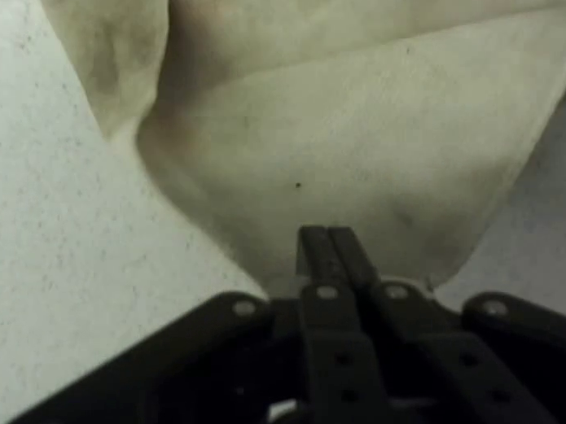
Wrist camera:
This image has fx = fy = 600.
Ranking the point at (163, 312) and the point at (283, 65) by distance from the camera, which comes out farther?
The point at (163, 312) is farther.

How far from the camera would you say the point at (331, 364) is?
About 9.9 cm from the camera.

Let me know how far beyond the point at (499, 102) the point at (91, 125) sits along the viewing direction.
That's about 5.6 cm.

